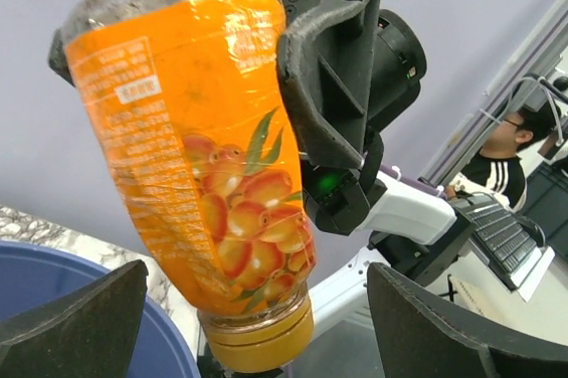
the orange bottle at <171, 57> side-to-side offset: 15 mm to the left.
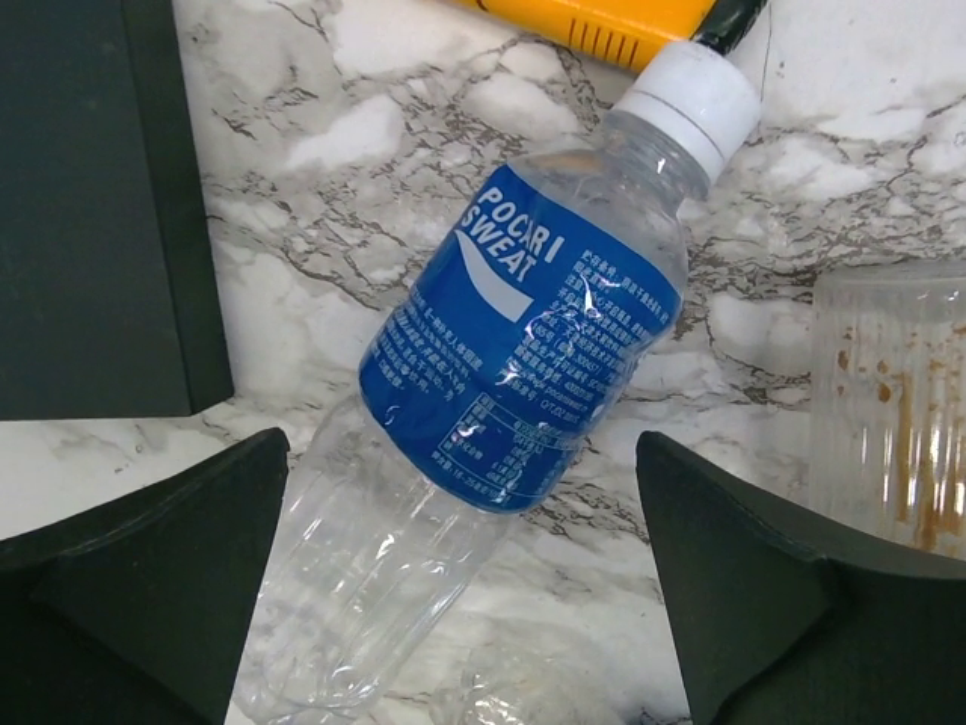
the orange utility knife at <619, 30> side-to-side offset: 41 mm to the right.
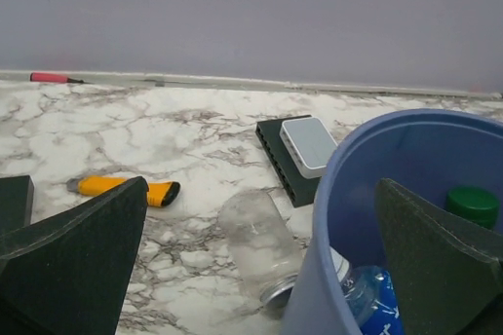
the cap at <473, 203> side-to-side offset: 168 mm to the right.
